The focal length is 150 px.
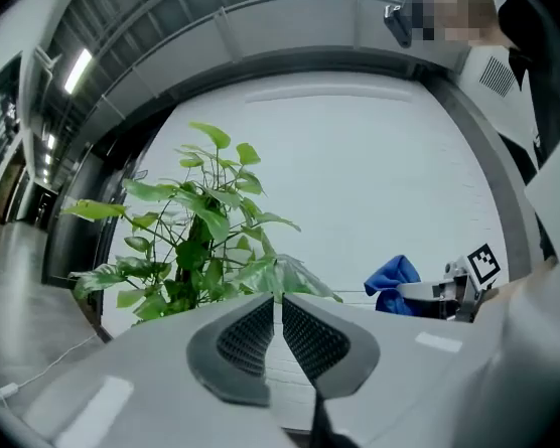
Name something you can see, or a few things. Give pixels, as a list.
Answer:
- pale low leaf (291, 279)

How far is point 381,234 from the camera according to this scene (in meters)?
0.715

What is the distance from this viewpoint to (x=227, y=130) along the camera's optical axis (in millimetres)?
1192

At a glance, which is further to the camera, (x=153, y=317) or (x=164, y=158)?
(x=164, y=158)

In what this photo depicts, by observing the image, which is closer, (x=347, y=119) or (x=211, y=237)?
(x=211, y=237)

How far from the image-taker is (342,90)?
1.077 meters

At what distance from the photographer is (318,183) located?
0.867m

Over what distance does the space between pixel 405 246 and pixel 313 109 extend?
1.229 m

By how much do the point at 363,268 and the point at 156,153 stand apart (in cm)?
220.8

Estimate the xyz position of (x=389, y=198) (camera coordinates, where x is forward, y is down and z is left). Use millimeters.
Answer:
(761, -141, -625)

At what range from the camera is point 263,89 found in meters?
1.351

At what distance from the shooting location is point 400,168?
2.631 ft

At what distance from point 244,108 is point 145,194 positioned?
147.6 centimetres

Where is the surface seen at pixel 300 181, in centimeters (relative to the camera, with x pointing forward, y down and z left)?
(89.3, -25.6, -12.5)

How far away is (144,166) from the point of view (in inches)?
52.94

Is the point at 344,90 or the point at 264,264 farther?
the point at 344,90

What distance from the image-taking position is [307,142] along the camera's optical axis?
982 millimetres

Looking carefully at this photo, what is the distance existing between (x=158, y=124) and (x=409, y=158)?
10.911 feet
